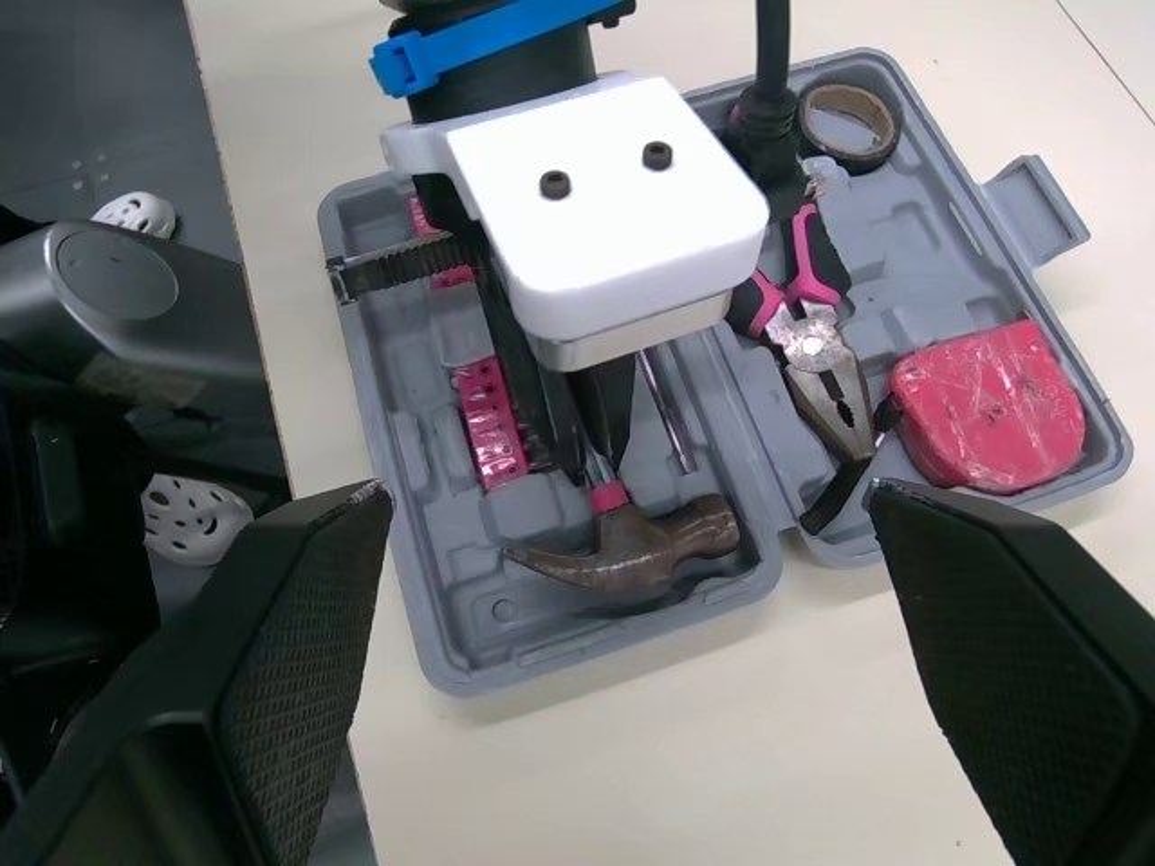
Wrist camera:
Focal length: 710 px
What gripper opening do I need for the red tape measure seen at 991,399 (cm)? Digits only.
6.0

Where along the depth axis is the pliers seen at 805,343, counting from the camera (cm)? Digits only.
25.2

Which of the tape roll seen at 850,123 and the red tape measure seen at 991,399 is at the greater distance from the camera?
tape roll

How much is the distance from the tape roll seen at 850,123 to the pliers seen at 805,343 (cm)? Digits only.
10.9

